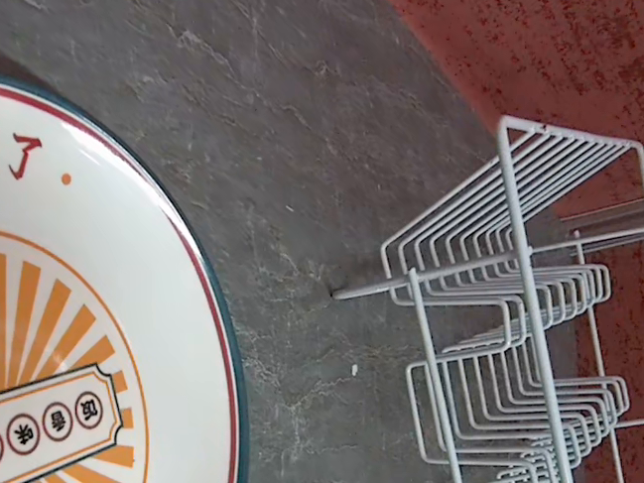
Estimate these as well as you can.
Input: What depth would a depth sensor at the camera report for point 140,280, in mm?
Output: The camera sees point 140,280 at a depth of 258 millimeters.
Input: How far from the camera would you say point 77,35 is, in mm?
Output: Point 77,35 sits 281 millimeters from the camera.
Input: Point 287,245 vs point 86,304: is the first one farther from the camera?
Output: yep
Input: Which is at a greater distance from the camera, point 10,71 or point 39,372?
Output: For point 10,71 versus point 39,372, the deeper object is point 10,71.
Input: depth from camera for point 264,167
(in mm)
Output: From where the picture was taken, point 264,167 is about 374 millimeters away.
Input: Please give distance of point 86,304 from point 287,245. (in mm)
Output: The real-world distance between point 86,304 and point 287,245 is approximately 154 millimeters.
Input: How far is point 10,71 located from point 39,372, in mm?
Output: As the crow flies, point 10,71 to point 39,372 is 109 millimeters.
